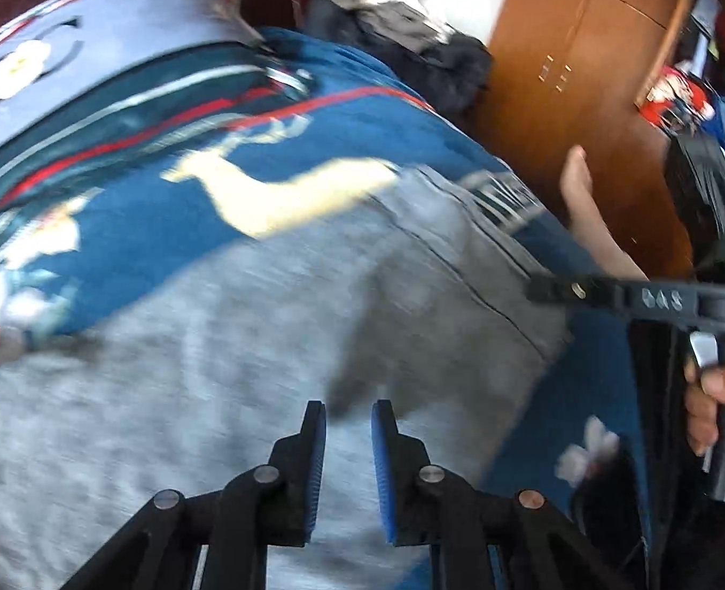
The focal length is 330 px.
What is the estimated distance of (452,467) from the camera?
136 mm

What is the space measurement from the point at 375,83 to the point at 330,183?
23.4 centimetres

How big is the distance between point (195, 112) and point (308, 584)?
1.135 feet

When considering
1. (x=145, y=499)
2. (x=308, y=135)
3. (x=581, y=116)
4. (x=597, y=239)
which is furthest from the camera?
(x=581, y=116)

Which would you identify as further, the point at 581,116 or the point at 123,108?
the point at 581,116

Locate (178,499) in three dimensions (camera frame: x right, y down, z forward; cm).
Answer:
(-4.4, 4.8, 5.8)

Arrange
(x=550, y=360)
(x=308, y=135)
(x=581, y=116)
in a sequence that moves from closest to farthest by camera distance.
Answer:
(x=550, y=360) → (x=308, y=135) → (x=581, y=116)

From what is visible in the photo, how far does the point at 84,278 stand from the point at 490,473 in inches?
10.51

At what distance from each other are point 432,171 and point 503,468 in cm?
23.4

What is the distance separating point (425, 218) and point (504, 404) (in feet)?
0.451

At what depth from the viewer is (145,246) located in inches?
6.96

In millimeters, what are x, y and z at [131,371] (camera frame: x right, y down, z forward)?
(-115, 36, 130)

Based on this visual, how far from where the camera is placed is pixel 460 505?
0.198 ft

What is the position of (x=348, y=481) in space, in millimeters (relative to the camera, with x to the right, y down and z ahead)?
(-6, 79, 124)

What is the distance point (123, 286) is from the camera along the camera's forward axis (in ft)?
0.525

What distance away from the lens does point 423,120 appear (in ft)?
1.048

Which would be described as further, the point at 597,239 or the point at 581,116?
the point at 581,116

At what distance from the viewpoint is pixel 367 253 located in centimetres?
19.9

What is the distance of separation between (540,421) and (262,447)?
15.4 centimetres

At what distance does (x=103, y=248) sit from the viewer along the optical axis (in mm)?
169

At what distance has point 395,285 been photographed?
190 mm

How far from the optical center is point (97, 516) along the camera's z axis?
0.281 feet

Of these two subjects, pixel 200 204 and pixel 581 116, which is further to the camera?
pixel 581 116
